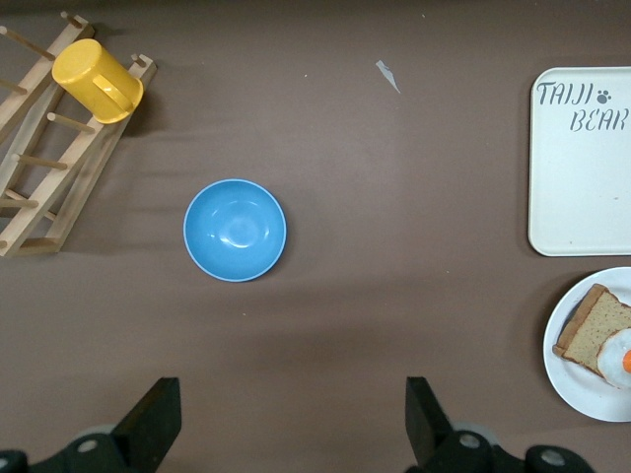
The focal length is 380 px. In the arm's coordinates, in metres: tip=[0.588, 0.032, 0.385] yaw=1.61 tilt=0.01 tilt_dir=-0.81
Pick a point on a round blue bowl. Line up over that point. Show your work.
Round blue bowl: pixel (236, 230)
Going straight down, the gripper lands at: (314, 258)
Gap right in the picture ≈ -0.108 m
Gap up in the picture ≈ 0.044 m
Picture right, in the arm's axes = (cos(yaw), sin(yaw)) = (cos(1.61), sin(1.61)) = (-0.039, 0.999)
Picture up, in the arm's axes = (-sin(yaw), cos(yaw)) = (-0.999, -0.039)
Move = gap right × picture right + gap up × picture up = -0.108 × (-0.039, 0.999) + 0.044 × (-0.999, -0.039) = (-0.040, -0.110) m
Target = tip + move = (0.588, 0.032) + (-0.040, -0.110) = (0.548, -0.078) m
Distance to move = √((-0.040)² + (-0.110)²) = 0.117 m
Lined up to begin with (within 0.02 m)? 0.117 ≥ 0.02, so no
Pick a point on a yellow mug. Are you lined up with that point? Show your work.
Yellow mug: pixel (97, 79)
Going straight down, the gripper lands at: (314, 258)
Gap right in the picture ≈ -0.237 m
Gap up in the picture ≈ 0.222 m
Picture right, in the arm's axes = (cos(yaw), sin(yaw)) = (cos(1.61), sin(1.61)) = (-0.039, 0.999)
Picture up, in the arm's axes = (-sin(yaw), cos(yaw)) = (-0.999, -0.039)
Move = gap right × picture right + gap up × picture up = -0.237 × (-0.039, 0.999) + 0.222 × (-0.999, -0.039) = (-0.213, -0.245) m
Target = tip + move = (0.588, 0.032) + (-0.213, -0.245) = (0.375, -0.213) m
Distance to move = √((-0.213)² + (-0.245)²) = 0.325 m
Lined up (within 0.02 m)? 0.325 ≥ 0.02, so no
